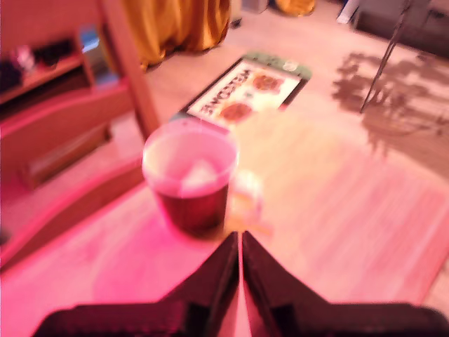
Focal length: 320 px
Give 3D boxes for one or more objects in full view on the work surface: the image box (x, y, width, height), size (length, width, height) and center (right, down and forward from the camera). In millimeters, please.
glass mug: [142, 118, 120, 115], [100, 83, 80], [-17, 13, 296] mm

